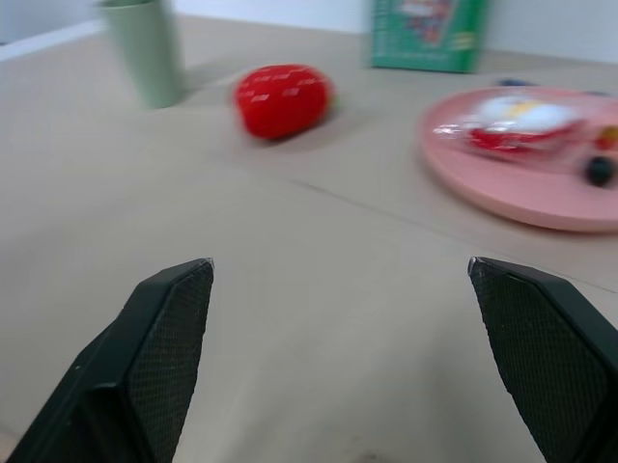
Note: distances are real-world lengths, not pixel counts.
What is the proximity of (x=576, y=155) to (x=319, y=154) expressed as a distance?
196 mm

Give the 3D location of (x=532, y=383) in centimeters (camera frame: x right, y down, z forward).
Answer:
(4.5, 3.0, 7.4)

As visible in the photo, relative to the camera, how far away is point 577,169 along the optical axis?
0.885 ft

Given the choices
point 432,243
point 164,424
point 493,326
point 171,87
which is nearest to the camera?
point 164,424

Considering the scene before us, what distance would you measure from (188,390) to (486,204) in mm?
228

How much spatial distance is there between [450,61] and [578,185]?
285mm

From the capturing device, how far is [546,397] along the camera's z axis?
0.070 meters

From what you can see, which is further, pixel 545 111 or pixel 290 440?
pixel 545 111

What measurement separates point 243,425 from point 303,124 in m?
0.282

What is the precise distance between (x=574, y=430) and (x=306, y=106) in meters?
0.341

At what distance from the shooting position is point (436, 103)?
335 millimetres

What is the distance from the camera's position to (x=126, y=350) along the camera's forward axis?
2.38 inches

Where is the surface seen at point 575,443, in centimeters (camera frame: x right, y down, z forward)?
(4.5, 3.6, 6.3)

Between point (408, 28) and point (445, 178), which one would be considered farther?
point (408, 28)

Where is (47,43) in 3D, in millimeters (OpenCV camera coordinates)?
(-523, -379, 767)

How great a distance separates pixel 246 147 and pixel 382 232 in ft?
0.555

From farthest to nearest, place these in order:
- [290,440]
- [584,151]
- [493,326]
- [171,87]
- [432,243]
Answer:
1. [171,87]
2. [584,151]
3. [432,243]
4. [290,440]
5. [493,326]

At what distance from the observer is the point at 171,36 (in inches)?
17.12

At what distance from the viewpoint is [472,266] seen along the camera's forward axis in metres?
0.101

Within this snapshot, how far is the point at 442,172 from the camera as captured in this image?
0.270 metres

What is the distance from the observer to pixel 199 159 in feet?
1.140

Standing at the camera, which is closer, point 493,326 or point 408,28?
point 493,326

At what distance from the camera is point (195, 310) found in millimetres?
87
